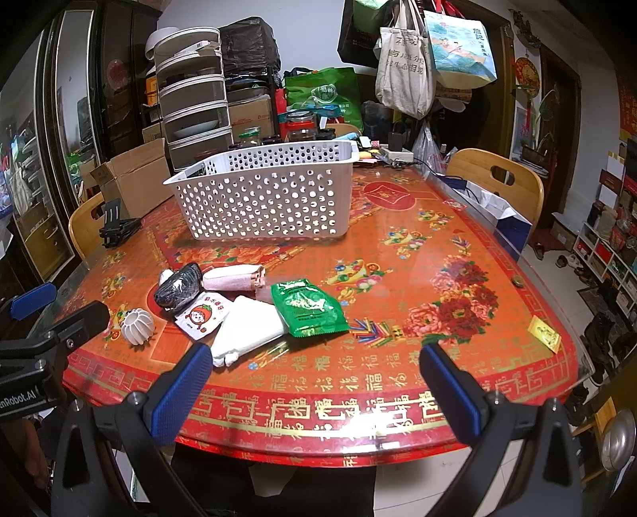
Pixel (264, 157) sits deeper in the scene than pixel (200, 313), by 213 mm.
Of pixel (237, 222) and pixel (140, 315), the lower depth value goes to pixel (140, 315).
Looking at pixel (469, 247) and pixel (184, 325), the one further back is pixel (469, 247).
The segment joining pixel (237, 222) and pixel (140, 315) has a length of 195 mm.
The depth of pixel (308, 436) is 159 mm.
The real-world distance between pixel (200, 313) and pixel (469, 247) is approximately 392 mm.
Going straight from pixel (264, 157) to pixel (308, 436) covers 491 mm.
